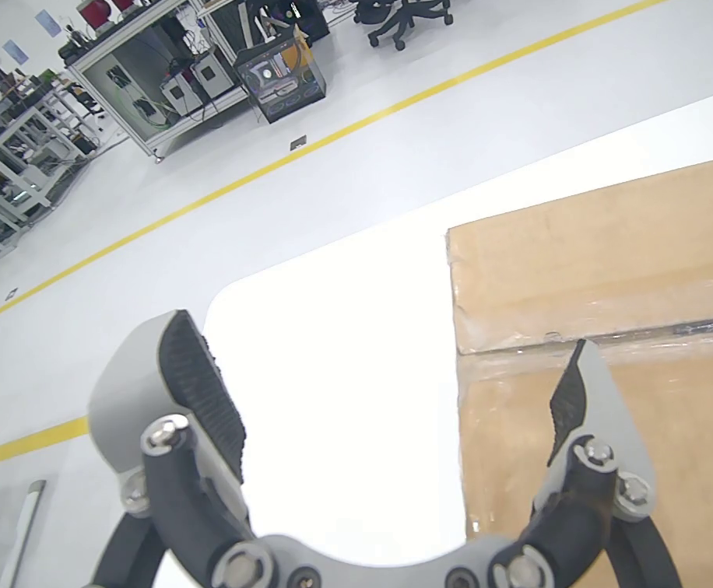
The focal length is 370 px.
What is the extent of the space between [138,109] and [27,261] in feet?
5.37

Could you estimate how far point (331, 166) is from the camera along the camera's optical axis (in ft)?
6.61

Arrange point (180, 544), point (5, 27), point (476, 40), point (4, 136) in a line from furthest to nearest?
1. point (5, 27)
2. point (4, 136)
3. point (476, 40)
4. point (180, 544)

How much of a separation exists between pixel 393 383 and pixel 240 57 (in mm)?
2729

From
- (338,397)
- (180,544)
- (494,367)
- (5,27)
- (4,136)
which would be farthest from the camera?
(5,27)

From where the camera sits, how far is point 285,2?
10.635 feet

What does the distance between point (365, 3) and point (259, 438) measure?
3042 mm

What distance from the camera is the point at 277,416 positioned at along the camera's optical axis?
0.47 m

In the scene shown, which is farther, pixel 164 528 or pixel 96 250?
pixel 96 250

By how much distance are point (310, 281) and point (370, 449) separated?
29.0 centimetres

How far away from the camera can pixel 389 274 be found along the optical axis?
527mm

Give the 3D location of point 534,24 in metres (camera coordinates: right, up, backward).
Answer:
(0.998, 1.527, -2.060)

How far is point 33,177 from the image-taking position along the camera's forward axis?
12.855ft

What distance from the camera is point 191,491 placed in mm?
72

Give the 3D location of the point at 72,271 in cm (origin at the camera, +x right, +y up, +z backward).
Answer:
(-199.2, 16.1, -269.7)

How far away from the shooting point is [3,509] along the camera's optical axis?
153.4 cm

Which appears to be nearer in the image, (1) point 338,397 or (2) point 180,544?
(2) point 180,544

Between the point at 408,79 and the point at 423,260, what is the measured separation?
212.9 cm

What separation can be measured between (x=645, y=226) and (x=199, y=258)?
2.08 meters

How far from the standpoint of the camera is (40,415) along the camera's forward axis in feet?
5.96

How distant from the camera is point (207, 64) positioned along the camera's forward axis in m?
2.81

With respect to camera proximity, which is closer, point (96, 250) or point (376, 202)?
point (376, 202)

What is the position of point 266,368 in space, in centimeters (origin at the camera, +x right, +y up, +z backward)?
(-12.5, -10.4, -52.3)
